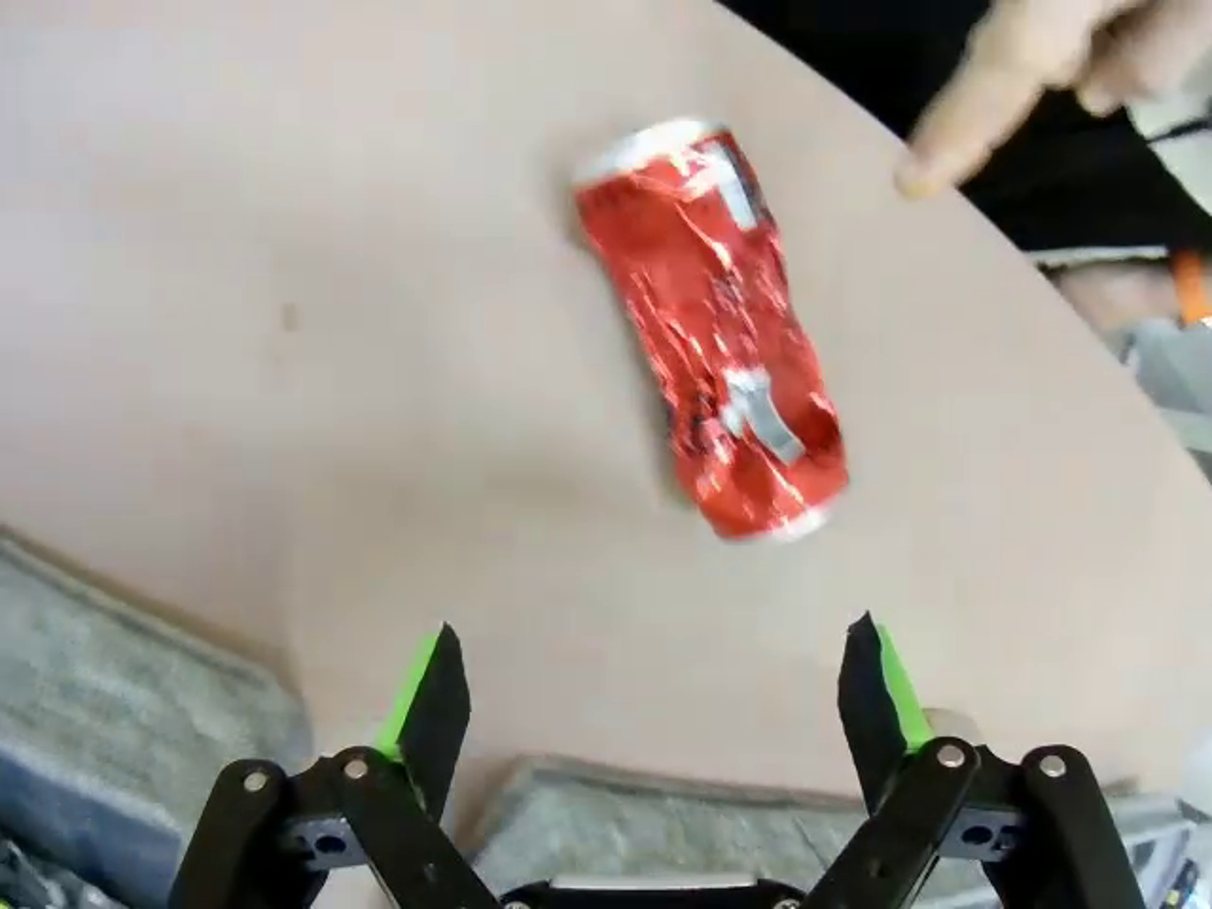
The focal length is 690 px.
To grasp the red can, what opening width is needed? Round it. Don't use digits. Five centimetres
